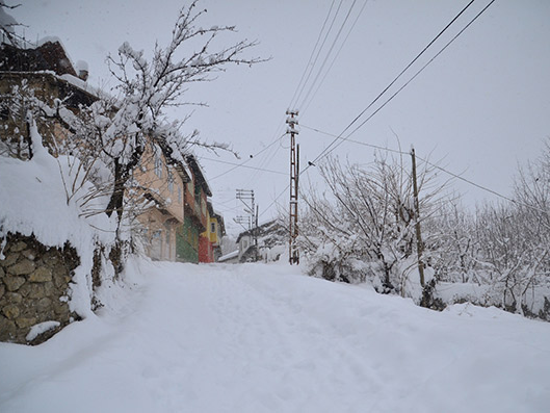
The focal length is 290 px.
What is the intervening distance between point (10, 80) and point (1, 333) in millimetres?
6241

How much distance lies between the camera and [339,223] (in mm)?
10156

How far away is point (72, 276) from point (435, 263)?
31.8ft

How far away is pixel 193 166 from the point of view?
2222 centimetres

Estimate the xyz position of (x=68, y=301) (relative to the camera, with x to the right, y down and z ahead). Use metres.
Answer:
(-2.65, 1.22, 3.86)

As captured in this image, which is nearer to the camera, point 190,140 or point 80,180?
point 80,180

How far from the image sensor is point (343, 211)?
1089 centimetres

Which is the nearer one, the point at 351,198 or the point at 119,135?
the point at 119,135

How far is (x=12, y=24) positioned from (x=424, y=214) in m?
10.5

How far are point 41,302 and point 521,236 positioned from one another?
21.3 metres

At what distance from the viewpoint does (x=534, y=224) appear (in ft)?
50.7

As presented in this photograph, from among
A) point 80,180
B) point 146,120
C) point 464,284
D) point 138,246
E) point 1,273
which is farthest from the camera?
point 464,284

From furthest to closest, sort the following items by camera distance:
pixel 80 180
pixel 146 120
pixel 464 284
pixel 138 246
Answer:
pixel 464 284, pixel 138 246, pixel 146 120, pixel 80 180

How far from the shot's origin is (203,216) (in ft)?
96.6

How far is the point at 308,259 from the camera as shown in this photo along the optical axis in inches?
406

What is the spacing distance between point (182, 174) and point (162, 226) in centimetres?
387

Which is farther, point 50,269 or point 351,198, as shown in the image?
point 351,198

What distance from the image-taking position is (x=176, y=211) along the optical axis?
58.4 ft

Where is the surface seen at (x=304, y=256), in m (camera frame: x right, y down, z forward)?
(1.11, 1.88, 10.90)

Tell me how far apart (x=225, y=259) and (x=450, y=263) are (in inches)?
1607

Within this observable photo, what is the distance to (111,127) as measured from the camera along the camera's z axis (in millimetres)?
5022

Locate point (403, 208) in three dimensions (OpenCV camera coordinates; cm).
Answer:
(417, 7, 919)

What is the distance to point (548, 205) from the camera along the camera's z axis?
1335 centimetres
